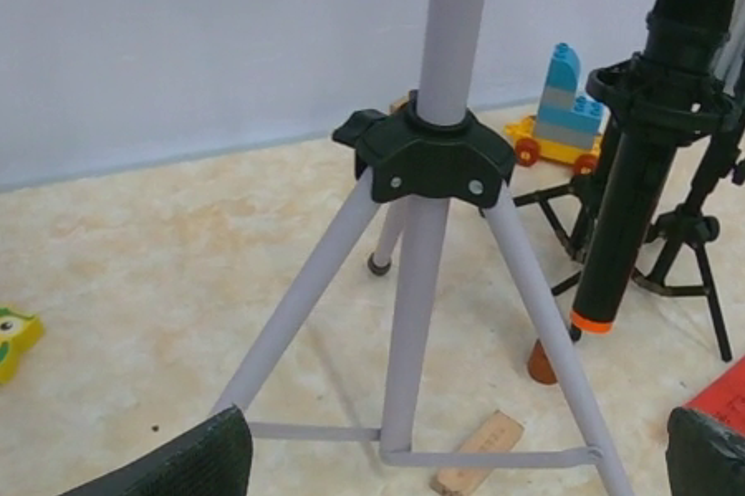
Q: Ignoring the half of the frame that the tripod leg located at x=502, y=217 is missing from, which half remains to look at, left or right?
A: right
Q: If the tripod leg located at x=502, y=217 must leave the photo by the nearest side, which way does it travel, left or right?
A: right
